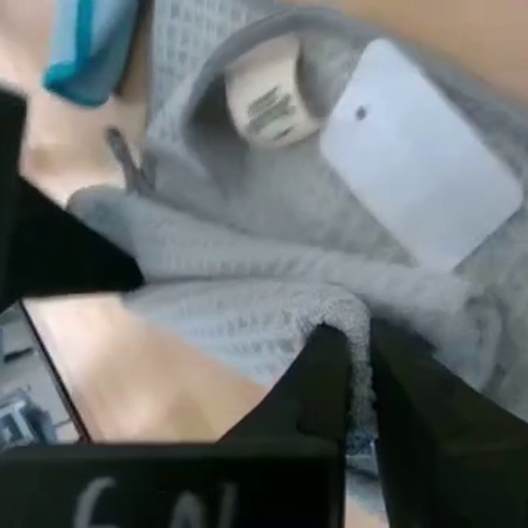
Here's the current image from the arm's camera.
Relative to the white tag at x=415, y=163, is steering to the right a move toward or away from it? toward
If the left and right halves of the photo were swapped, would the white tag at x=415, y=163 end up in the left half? yes
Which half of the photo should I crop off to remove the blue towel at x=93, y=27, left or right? left
